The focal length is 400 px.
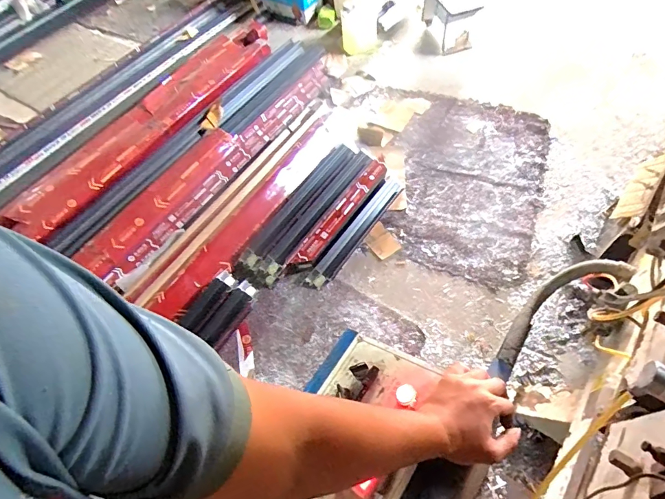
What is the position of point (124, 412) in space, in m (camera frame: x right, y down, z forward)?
(-0.101, 0.079, 0.195)

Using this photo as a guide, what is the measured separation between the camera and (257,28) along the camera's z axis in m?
2.529

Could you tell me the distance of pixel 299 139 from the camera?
83.25 inches

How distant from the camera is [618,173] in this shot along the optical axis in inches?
76.25

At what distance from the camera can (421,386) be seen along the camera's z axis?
1.942 feet

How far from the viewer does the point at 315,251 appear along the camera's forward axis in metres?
1.736

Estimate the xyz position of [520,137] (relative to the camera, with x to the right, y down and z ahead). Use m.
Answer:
(0.990, -0.588, 2.120)

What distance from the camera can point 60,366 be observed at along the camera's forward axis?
16.9 cm

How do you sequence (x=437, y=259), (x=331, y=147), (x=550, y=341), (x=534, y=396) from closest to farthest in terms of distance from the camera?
(x=534, y=396), (x=550, y=341), (x=437, y=259), (x=331, y=147)

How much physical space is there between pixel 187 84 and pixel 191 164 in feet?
2.048

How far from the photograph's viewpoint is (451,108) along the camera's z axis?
222.7 cm

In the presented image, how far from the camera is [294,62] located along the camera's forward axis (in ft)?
8.280

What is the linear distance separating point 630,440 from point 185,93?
242.8cm

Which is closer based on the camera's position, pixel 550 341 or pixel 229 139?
pixel 550 341

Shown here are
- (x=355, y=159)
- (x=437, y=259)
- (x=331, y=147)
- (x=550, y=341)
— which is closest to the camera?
(x=550, y=341)

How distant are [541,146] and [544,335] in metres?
1.068

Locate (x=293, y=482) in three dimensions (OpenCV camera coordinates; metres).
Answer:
(-0.029, 0.177, 0.305)

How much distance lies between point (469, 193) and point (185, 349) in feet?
6.182

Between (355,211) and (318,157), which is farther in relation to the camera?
(318,157)

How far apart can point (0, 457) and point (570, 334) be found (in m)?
1.754

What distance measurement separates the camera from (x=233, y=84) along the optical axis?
2.301 metres

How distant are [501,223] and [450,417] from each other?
1481 mm

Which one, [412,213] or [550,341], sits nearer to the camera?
[550,341]
